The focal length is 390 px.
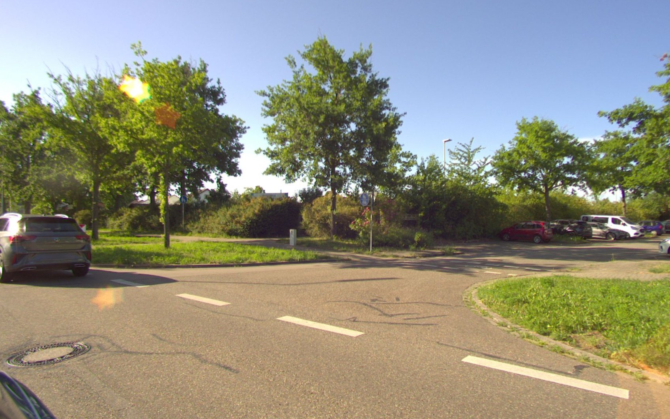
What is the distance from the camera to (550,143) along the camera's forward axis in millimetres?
27881

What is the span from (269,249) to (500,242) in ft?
61.6

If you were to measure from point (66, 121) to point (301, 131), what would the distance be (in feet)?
40.7

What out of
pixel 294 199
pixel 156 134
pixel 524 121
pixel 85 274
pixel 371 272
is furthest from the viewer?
pixel 524 121

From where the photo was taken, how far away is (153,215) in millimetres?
36234

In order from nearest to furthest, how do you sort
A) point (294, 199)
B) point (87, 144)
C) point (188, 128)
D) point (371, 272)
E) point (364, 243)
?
1. point (371, 272)
2. point (188, 128)
3. point (364, 243)
4. point (87, 144)
5. point (294, 199)

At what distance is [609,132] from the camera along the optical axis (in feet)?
126

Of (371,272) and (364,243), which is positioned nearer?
(371,272)

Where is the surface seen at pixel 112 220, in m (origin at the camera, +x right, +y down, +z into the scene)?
(-23.24, 1.06, 41.57)

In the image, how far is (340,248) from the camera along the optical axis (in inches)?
782

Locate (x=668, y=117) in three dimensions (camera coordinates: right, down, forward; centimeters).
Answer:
(1095, -293, 1273)

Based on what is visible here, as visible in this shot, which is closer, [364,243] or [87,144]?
[364,243]

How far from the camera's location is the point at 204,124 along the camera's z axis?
1630cm

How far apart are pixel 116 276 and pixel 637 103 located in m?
17.3

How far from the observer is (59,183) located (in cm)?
2933

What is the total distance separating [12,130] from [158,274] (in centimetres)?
3173

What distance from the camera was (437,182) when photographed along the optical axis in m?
27.7

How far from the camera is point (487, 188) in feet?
104

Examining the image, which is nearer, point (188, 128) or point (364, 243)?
point (188, 128)

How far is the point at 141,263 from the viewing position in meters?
12.9

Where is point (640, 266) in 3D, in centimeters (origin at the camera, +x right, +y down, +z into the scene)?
(1033, 187, 1314)

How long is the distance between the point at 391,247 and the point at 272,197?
1191 cm

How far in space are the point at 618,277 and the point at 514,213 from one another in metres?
24.2
